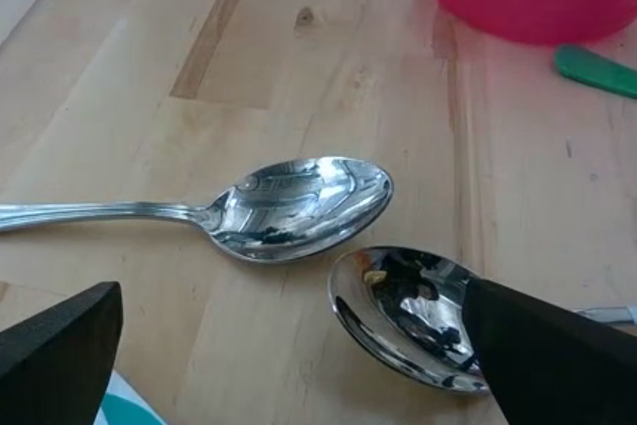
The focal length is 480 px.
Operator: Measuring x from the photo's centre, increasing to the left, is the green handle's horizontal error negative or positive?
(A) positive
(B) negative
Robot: B
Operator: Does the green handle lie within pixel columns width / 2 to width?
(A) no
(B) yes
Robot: B
